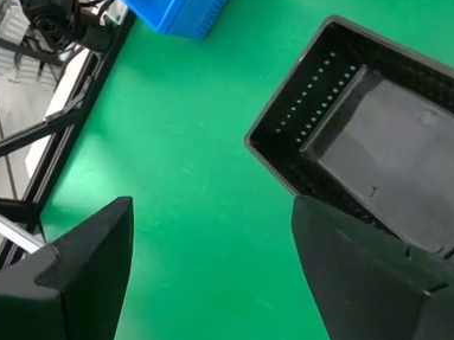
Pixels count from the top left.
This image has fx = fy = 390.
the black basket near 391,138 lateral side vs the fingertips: right
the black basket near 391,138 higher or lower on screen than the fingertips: higher
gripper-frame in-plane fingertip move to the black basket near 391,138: 5.7 inches to the right, then 1.4 inches down
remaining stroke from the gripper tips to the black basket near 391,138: 6.4 inches
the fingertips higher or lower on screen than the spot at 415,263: higher
